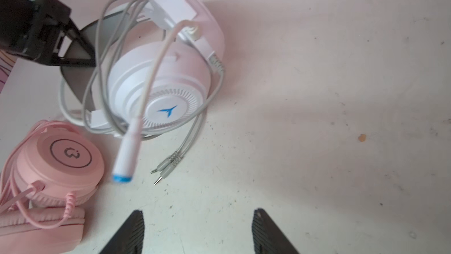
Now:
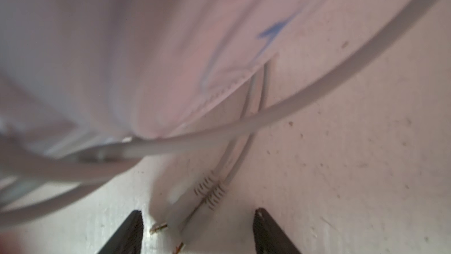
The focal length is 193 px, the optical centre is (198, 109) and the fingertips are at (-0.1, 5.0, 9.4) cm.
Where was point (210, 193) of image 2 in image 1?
[175, 158]
